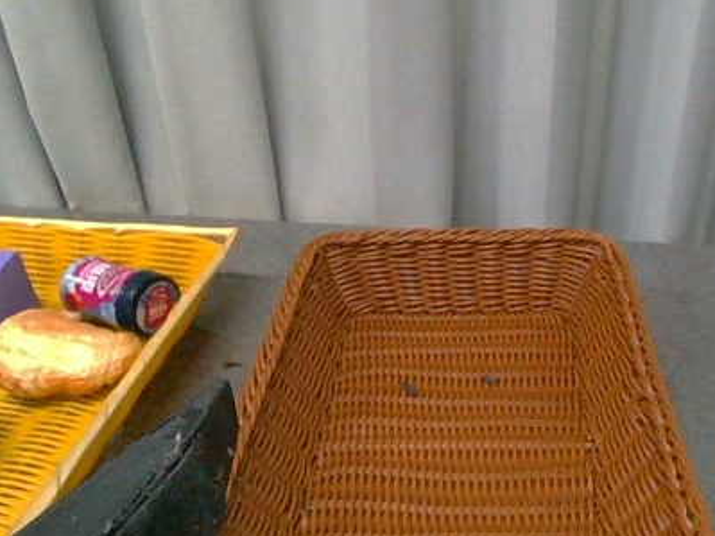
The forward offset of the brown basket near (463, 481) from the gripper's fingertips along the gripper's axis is 213 millimeters.
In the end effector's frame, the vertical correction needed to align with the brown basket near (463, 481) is 261 millimeters down.
